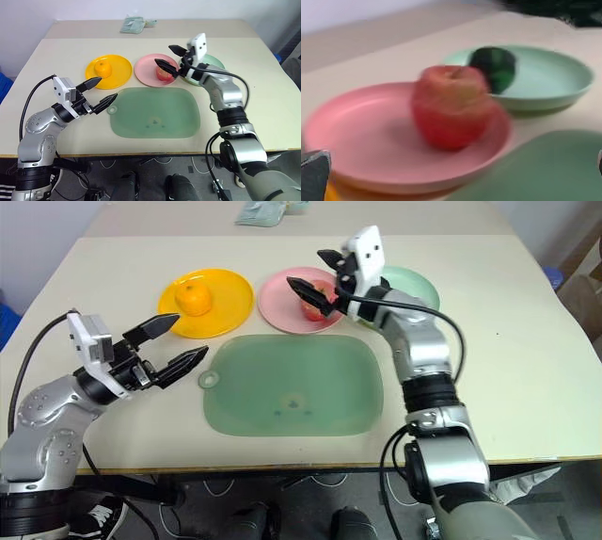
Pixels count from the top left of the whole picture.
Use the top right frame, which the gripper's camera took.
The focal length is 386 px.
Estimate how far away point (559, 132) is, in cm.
38.9
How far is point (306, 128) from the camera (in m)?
0.360
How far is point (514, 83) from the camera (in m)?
0.502
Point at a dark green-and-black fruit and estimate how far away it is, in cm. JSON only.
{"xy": [493, 67], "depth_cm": 44.0}
